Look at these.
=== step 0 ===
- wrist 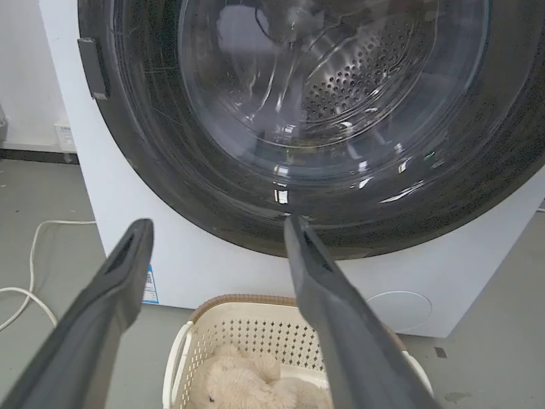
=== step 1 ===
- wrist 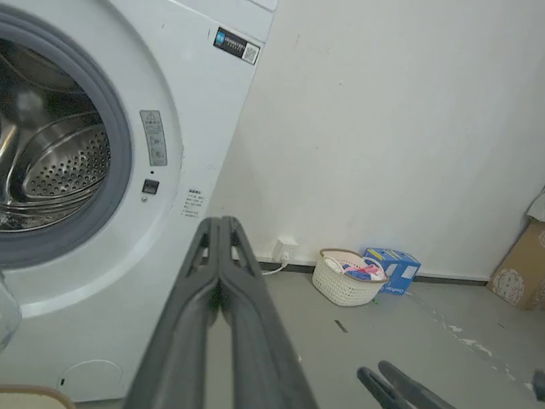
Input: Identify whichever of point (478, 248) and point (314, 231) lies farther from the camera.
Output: Point (478, 248)
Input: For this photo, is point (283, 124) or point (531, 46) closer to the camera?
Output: Point (283, 124)
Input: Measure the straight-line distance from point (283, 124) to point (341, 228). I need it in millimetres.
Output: 584 mm
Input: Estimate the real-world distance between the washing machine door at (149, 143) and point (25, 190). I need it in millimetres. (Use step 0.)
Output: 843 mm
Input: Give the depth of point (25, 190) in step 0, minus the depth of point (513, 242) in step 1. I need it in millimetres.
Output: -1265 mm
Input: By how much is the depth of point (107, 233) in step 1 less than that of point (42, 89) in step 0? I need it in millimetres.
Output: 461 mm
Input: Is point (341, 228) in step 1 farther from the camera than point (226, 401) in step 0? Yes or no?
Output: Yes
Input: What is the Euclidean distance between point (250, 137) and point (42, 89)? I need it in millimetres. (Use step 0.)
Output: 890 mm
